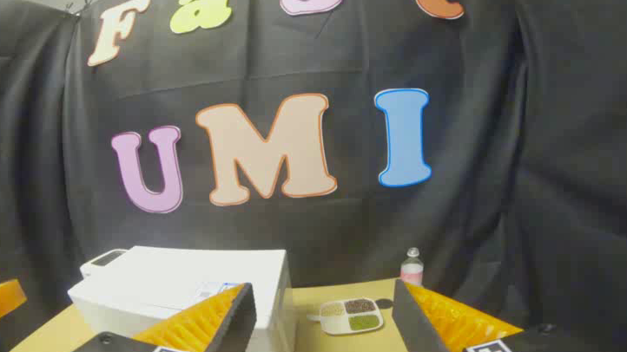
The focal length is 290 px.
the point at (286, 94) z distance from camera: 684 mm
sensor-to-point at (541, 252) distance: 575 mm
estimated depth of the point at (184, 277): 469 mm
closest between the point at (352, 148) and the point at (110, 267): the point at (110, 267)
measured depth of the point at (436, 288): 803 mm
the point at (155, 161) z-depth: 731 mm
